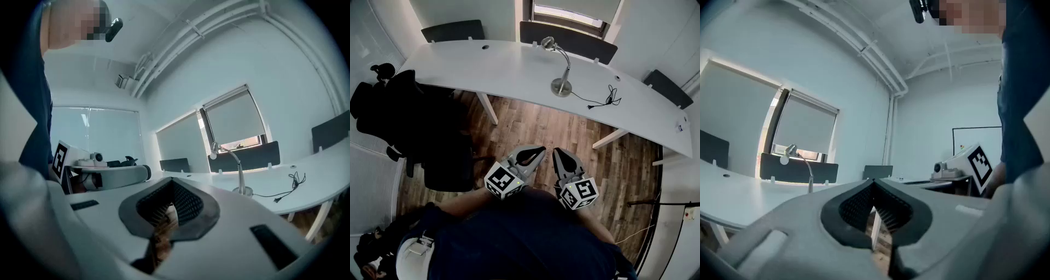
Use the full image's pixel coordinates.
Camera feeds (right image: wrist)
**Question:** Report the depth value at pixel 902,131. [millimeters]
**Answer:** 2072

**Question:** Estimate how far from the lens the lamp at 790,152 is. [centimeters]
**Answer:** 39.0

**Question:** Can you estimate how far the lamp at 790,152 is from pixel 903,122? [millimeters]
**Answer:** 2118

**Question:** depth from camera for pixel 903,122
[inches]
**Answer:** 82.9

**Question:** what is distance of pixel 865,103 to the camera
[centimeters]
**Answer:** 155.5

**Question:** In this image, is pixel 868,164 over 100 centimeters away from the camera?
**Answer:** Yes

